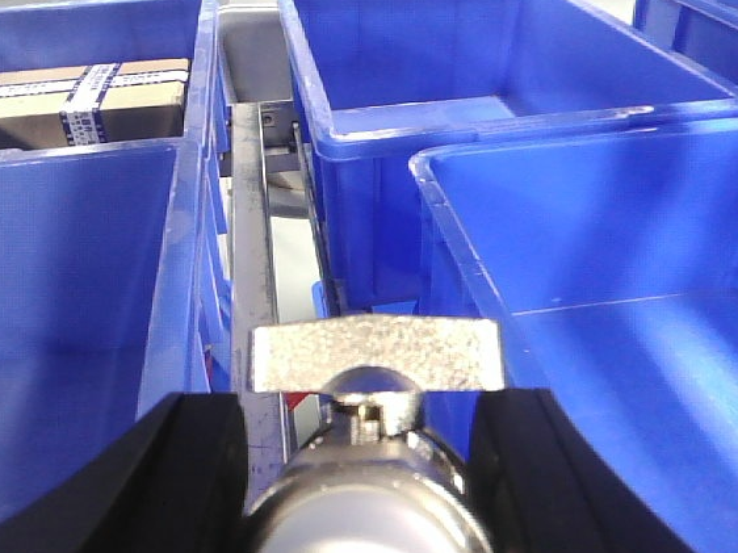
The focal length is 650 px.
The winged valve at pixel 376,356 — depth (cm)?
12.0 cm

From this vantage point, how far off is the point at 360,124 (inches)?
34.0 in

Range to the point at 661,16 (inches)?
33.1 in

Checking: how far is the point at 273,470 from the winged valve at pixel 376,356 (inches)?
10.8 in

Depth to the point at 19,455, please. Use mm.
443 mm

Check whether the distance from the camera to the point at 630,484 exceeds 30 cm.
Yes

